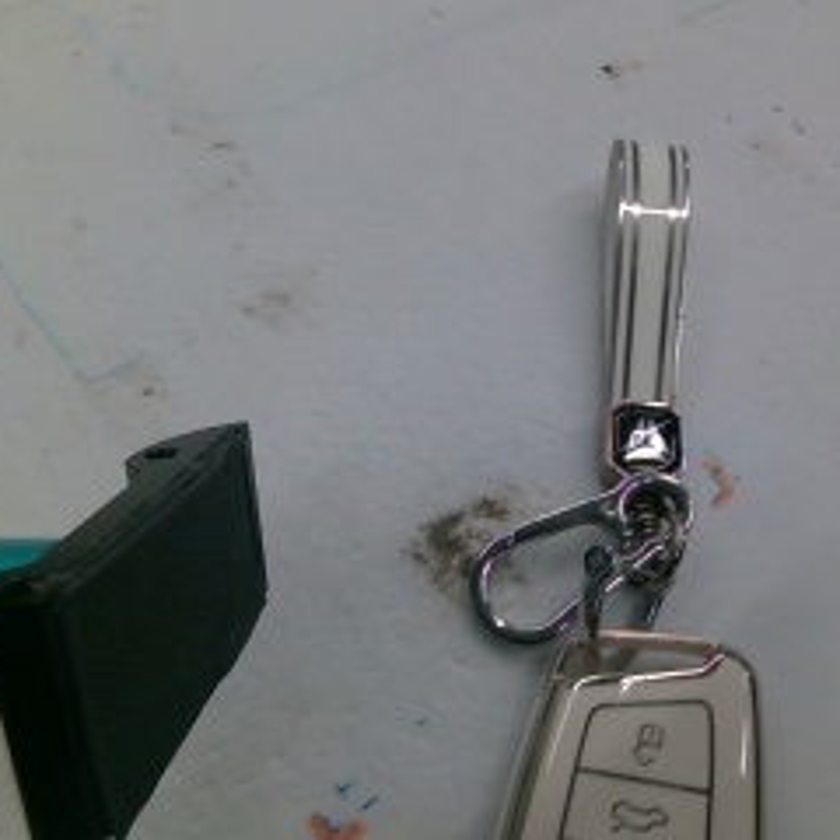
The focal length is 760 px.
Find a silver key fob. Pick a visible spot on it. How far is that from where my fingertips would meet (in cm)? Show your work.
Where the fingertips would meet: pixel (586, 470), depth ≈ 11.4 cm
Silver key fob: pixel (638, 768), depth ≈ 13.0 cm
Forward = object depth - fingertip depth = 13.0 - 11.4 = 1.6 cm
Right of the fingertips ≈ 1.0 cm
Down from the fingertips ≈ 5.2 cm
Straight-line distance = sqrt(forward^2 + right^2 + down^2) = sqrt(1.6^2 + 1.0^2 + 5.2^2) = 5.5 cm
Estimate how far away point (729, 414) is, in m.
0.174
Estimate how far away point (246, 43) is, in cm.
22.3
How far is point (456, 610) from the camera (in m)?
0.147
